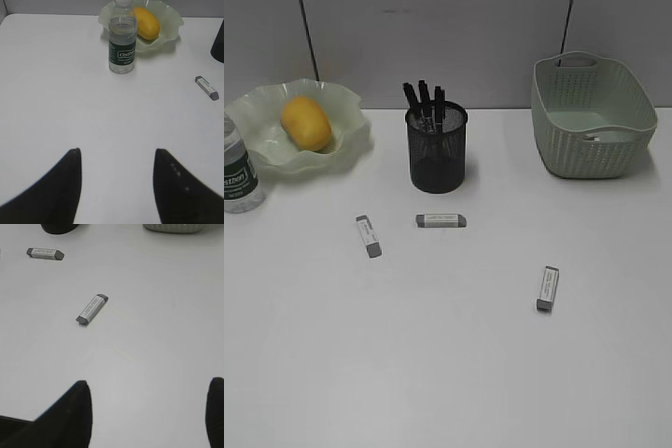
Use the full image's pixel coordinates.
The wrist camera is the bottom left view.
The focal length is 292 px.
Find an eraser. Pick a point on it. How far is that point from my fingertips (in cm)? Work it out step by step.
Where the fingertips would meet: pixel (149, 402), depth ≈ 12.1 cm
Eraser: pixel (93, 308), depth ≈ 44.7 cm
Forward = object depth - fingertip depth = 44.7 - 12.1 = 32.6 cm
Right of the fingertips ≈ -9.0 cm
Down from the fingertips ≈ -7.5 cm
Total distance = √(forward² + right² + down²) = √(32.6² + (-9.0)² + (-7.5)²) = 34.6 cm
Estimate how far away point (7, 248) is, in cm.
54.6
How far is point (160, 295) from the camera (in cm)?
46.2
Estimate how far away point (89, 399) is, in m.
0.117
